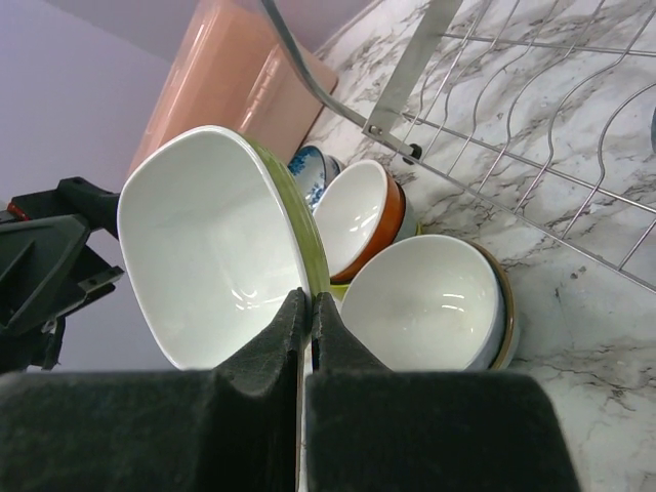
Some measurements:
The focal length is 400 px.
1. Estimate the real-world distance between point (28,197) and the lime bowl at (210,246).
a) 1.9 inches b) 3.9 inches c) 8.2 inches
c) 8.2 inches
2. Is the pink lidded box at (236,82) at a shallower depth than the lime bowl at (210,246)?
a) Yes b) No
b) No
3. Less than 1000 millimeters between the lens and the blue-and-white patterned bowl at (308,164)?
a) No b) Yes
b) Yes
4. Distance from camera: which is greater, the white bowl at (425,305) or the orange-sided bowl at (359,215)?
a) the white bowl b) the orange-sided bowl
b) the orange-sided bowl
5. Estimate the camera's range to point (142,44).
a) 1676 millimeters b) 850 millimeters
b) 850 millimeters
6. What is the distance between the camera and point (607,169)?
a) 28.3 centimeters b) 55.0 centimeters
a) 28.3 centimeters
